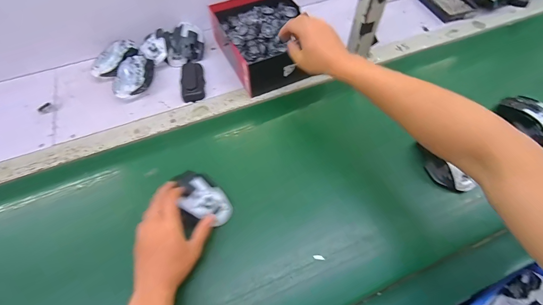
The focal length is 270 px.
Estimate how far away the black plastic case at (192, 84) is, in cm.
59.1
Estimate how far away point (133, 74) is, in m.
0.57
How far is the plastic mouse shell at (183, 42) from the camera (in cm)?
63.7
